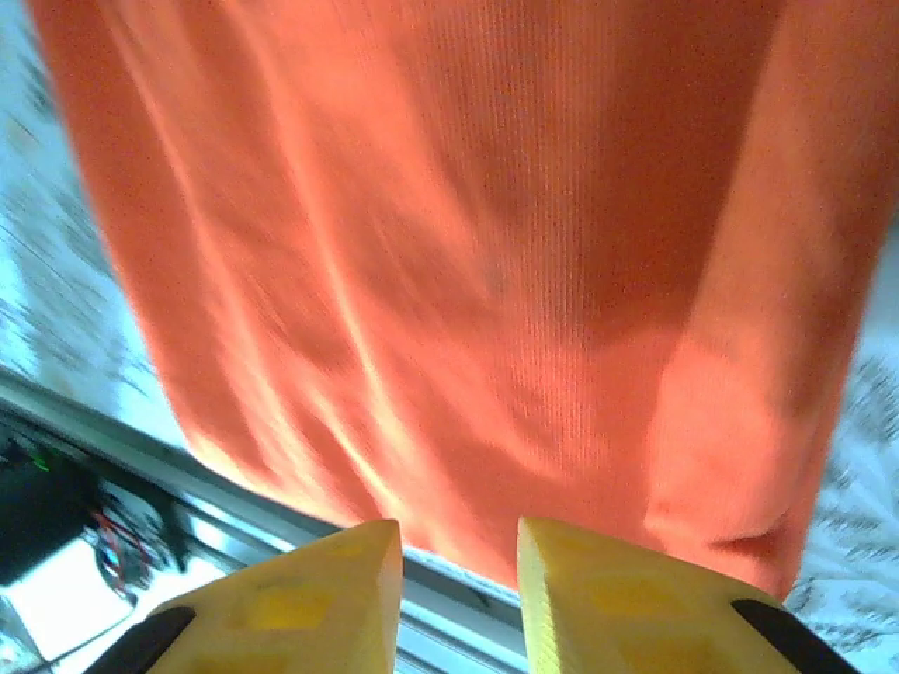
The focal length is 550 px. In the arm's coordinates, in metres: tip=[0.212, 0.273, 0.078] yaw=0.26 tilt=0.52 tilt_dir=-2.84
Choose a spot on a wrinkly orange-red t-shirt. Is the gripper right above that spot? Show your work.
Wrinkly orange-red t-shirt: at (472, 266)
Going straight down, the gripper lands at: (559, 403)
Error right in the image ≈ -0.021 m
Error up in the image ≈ 0.034 m
Image right, in the arm's axes = (cos(yaw), sin(yaw)) = (cos(0.26), sin(0.26)) = (0.966, 0.257)
Image up, in the arm's axes = (-sin(yaw), cos(yaw)) = (-0.257, 0.966)
Move = error right · image right + error up · image up = -0.021 · (0.966, 0.257) + 0.034 · (-0.257, 0.966) = (-0.029, 0.027) m
New position = tip + move = (0.212, 0.273) + (-0.029, 0.027) = (0.183, 0.300) m
Length of the move = √((-0.029)² + 0.027²) = 0.040 m
Lined up (within 0.02 m)? 0.040 ≥ 0.02, so no
